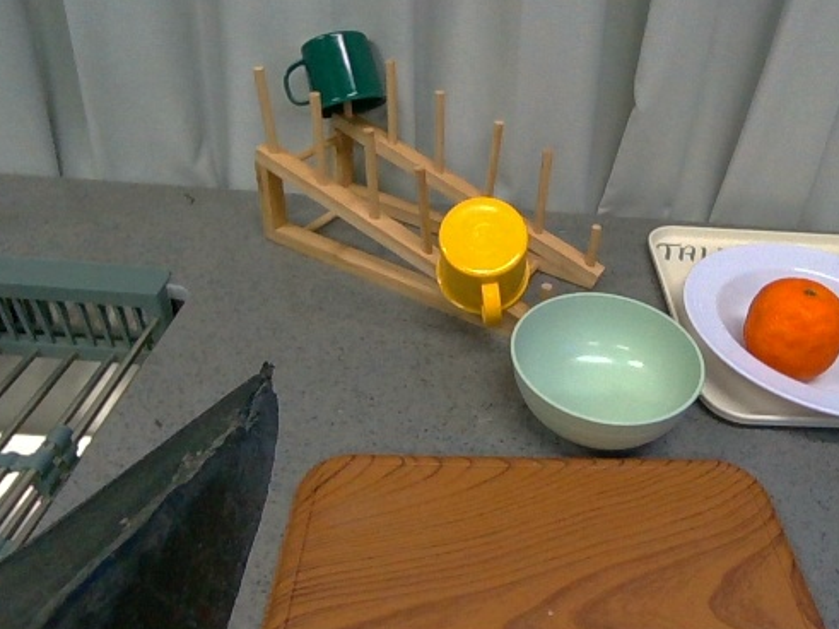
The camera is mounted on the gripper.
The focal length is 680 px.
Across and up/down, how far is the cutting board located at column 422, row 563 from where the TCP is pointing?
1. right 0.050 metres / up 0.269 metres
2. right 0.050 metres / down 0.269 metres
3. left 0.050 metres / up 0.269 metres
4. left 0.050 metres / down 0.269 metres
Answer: 4. left 0.050 metres / down 0.269 metres
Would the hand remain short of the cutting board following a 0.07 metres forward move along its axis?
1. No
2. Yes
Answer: 2. Yes
